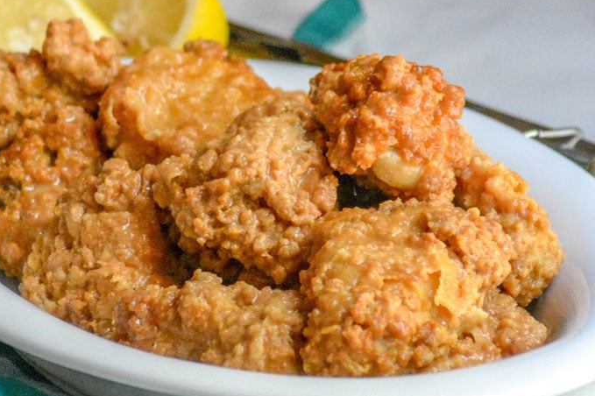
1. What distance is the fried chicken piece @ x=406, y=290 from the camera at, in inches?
Around 16.5 in.
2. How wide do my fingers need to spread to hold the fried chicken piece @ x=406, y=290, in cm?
Around 5.2 cm.
